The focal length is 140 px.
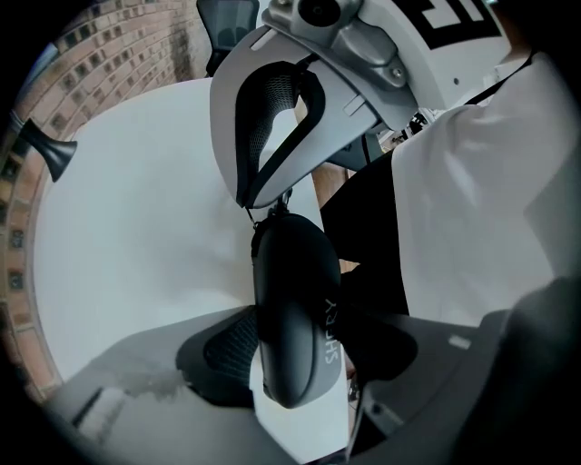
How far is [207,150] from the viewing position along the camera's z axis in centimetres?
12.0

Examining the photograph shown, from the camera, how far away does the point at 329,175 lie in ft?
3.719

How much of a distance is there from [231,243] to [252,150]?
0.078 m

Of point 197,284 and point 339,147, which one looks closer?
point 339,147

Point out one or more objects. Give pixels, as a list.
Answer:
- white table (136, 236)
- black glasses case (290, 310)

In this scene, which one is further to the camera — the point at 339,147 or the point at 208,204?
the point at 208,204

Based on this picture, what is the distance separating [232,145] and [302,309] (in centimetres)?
9.9

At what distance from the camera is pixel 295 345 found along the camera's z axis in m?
0.067

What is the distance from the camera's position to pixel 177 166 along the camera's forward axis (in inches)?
4.26

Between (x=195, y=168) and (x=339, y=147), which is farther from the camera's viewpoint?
(x=195, y=168)

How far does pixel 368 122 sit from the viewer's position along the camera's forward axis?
0.182 feet

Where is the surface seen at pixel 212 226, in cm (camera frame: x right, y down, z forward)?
(-7.2, -0.8, 11.2)

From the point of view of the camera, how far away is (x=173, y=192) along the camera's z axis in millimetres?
104

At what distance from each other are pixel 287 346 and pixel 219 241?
9.6 cm

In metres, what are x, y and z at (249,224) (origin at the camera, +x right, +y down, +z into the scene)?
(-0.041, -0.010, 0.121)

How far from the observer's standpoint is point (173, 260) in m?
0.096

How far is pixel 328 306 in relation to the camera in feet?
0.254
